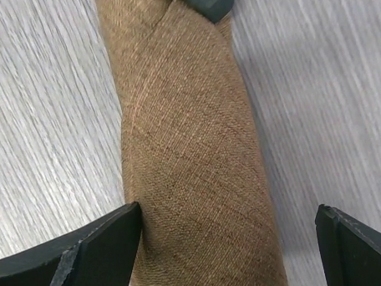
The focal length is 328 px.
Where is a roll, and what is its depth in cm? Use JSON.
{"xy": [228, 213], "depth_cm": 13.5}
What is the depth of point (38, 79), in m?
0.16
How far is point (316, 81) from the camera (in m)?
0.17
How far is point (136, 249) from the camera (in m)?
0.14
